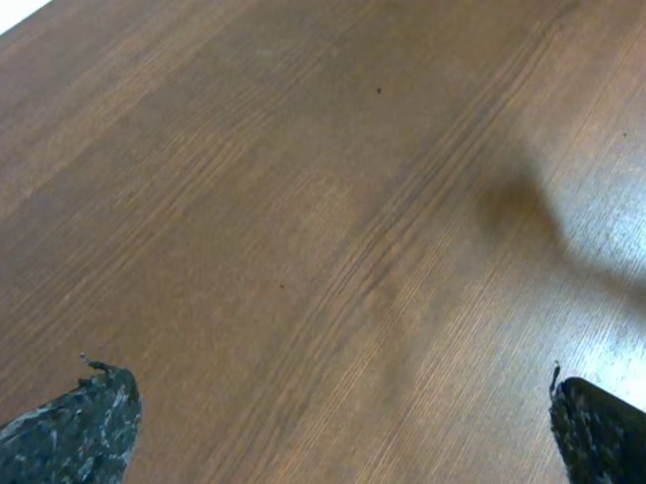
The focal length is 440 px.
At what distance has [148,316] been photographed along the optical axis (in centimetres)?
33.2

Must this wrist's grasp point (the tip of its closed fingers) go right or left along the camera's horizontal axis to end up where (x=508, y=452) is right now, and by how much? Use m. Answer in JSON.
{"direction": "right", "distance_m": 0.127}

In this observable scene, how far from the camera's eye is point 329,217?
0.37 metres

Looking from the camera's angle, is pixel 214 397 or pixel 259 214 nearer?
pixel 214 397

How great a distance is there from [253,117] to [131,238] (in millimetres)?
147

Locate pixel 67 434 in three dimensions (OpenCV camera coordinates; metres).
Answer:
(-0.042, 0.032, 0.074)

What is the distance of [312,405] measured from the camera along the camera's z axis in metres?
0.31

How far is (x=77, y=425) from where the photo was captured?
77mm

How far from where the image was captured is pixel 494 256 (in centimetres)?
35.7

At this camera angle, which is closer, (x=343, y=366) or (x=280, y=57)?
(x=343, y=366)

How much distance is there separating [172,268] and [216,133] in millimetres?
126

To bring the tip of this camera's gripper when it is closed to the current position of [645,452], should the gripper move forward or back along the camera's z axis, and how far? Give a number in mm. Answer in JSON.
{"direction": "back", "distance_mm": 29}

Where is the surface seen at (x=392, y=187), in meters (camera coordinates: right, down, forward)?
(0.061, -0.047, 0.377)

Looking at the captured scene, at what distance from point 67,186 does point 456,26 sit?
401mm

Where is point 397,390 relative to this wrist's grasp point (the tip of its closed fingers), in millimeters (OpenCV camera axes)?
(49, 75, 222)

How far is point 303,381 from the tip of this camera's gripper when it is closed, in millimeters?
234

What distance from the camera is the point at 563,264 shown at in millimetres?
357

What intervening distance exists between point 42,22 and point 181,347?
13.52 inches

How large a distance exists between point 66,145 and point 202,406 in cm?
24.7

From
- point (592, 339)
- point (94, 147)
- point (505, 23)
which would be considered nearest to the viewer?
point (592, 339)

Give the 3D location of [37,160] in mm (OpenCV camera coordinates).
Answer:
(-235, -67, 377)

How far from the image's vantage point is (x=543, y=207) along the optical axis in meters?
0.38

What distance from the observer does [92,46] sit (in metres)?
0.42

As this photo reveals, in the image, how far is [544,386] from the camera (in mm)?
321

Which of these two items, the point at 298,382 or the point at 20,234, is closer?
the point at 298,382

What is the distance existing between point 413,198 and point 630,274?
19.9cm

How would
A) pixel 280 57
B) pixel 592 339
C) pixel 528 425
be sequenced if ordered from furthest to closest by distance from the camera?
pixel 280 57, pixel 592 339, pixel 528 425
